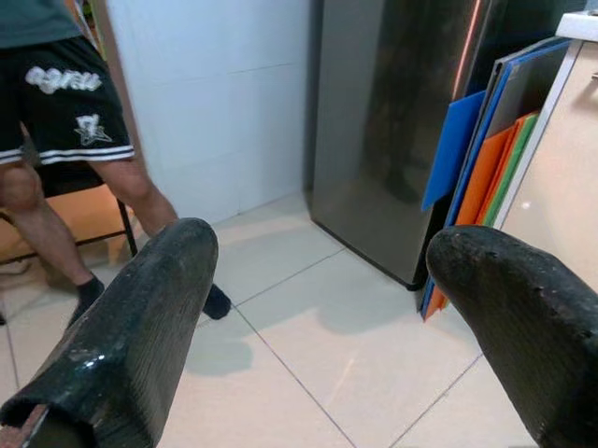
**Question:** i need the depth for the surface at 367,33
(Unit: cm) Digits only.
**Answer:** 90.7

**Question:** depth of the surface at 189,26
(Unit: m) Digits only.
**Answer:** 1.012

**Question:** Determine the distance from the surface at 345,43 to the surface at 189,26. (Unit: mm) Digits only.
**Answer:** 420

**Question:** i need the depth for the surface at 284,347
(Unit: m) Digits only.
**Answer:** 0.950

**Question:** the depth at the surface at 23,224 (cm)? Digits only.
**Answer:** 88.8

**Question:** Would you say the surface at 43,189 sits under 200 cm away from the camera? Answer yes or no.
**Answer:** Yes.

